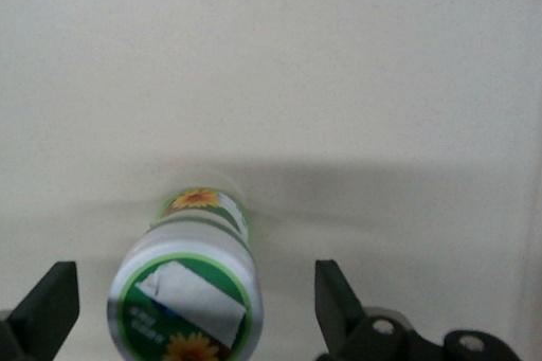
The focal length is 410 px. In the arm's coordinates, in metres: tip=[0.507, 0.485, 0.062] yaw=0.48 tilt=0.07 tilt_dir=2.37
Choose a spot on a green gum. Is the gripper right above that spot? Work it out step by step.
Green gum: at (189, 300)
Where the gripper would land: (198, 264)
Offset right in the picture: about -0.001 m
Offset up in the picture: about -0.002 m
Picture right, in the arm's axes = (cos(yaw), sin(yaw)) = (cos(0.48), sin(0.48)) = (0.887, 0.462)
Picture up, in the arm's axes = (-sin(yaw), cos(yaw)) = (-0.462, 0.887)
Move = offset right * picture right + offset up * picture up = -0.001 * (0.887, 0.462) + (-0.002) * (-0.462, 0.887) = (0.000, -0.002) m
Target = tip + move = (0.507, 0.485) + (0.000, -0.002) = (0.507, 0.483) m
Distance to move = sqrt(0.000^2 + (-0.002)^2) = 0.002 m
Lined up (within 0.02 m)? 0.002 < 0.02, so yes
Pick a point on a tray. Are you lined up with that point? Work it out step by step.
Tray: at (389, 60)
Where the gripper would land: (198, 264)
Offset right in the picture: about 0.096 m
Offset up in the picture: about 0.081 m
Picture right, in the arm's axes = (cos(yaw), sin(yaw)) = (cos(0.48), sin(0.48)) = (0.887, 0.462)
Picture up, in the arm's axes = (-sin(yaw), cos(yaw)) = (-0.462, 0.887)
Move = offset right * picture right + offset up * picture up = 0.096 * (0.887, 0.462) + 0.081 * (-0.462, 0.887) = (0.048, 0.116) m
Target = tip + move = (0.507, 0.485) + (0.048, 0.116) = (0.555, 0.601) m
Distance to move = sqrt(0.048^2 + 0.116^2) = 0.126 m
Lined up (within 0.02 m)? 0.126 >= 0.02, so no
